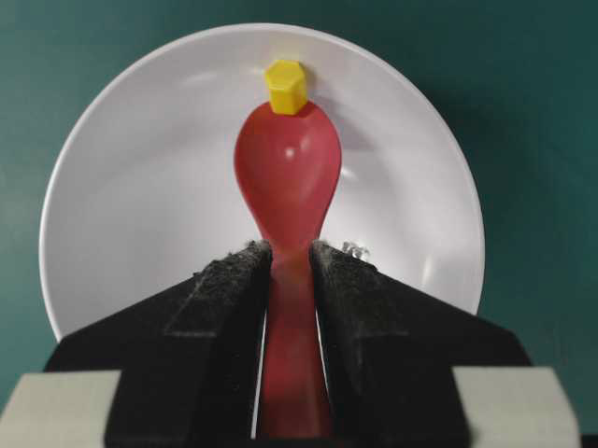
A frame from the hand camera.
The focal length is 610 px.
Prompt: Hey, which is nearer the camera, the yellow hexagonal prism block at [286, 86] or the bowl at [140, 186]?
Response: The yellow hexagonal prism block is in front.

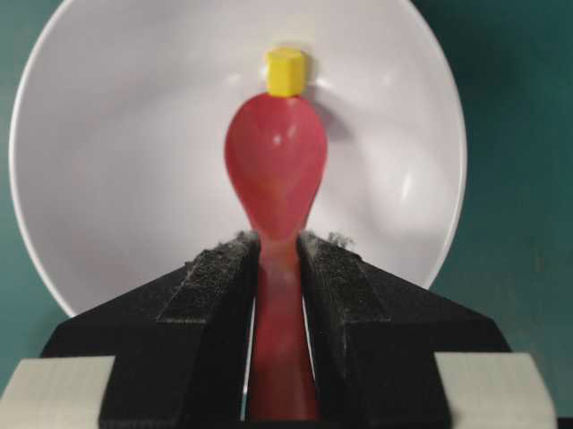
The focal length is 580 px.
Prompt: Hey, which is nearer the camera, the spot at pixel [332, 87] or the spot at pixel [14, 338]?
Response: The spot at pixel [332, 87] is in front.

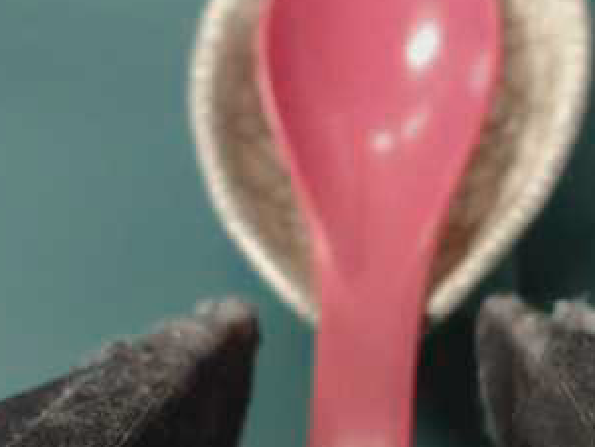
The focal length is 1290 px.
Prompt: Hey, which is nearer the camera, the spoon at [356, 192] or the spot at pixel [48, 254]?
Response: The spoon at [356, 192] is in front.

